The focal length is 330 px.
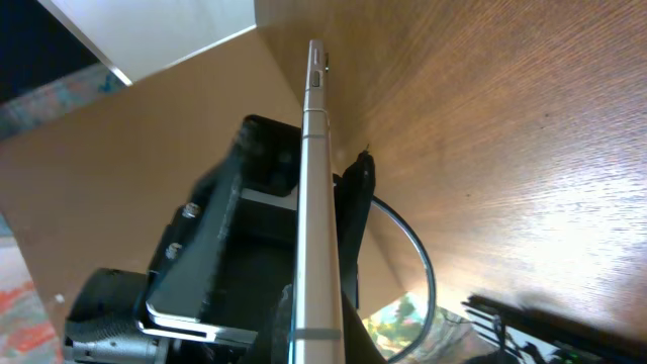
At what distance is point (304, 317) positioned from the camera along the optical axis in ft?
0.202

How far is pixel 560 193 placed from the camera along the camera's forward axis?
267mm

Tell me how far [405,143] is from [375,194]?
232 millimetres

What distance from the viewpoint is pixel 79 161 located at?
2.652 ft

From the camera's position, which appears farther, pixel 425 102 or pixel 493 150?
pixel 425 102

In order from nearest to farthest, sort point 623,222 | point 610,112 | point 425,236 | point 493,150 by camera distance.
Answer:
point 610,112, point 623,222, point 493,150, point 425,236

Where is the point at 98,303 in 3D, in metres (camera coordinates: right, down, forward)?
(-0.132, 0.073, 0.194)

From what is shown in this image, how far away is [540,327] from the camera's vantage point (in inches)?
14.43

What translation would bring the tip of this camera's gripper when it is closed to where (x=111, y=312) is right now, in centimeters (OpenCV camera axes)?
(-12.3, 4.3, 9.7)

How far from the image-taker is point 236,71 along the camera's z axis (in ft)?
2.891

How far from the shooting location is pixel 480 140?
322 mm

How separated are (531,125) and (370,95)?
0.843 feet

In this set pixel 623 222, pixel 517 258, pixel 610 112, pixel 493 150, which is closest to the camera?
pixel 610 112

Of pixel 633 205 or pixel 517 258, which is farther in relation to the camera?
pixel 517 258

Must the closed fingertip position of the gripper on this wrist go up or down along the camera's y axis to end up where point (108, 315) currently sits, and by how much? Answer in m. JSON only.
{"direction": "down", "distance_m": 0.045}

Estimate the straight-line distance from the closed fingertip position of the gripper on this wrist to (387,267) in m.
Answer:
0.803

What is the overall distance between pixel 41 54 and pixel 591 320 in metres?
1.169

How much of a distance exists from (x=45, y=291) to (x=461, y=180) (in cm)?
94.8

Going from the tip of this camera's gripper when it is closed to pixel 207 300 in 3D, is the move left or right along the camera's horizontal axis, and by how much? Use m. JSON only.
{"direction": "left", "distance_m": 0.048}

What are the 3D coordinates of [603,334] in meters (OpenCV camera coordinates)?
(0.261, 0.141, 0.301)

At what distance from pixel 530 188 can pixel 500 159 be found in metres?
0.036

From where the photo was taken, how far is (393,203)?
0.610m

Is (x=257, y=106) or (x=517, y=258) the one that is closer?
(x=517, y=258)

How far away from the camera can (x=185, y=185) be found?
2.725 ft

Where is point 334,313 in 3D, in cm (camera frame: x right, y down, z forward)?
(0.3, 2.5, 6.3)

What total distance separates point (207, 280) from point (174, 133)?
2.611 feet

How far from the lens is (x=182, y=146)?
2.771ft
